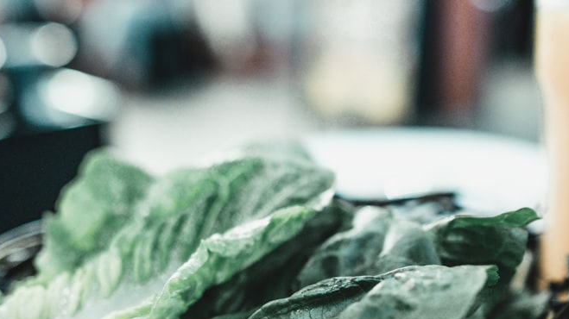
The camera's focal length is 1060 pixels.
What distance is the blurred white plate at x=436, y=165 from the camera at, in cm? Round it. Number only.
58
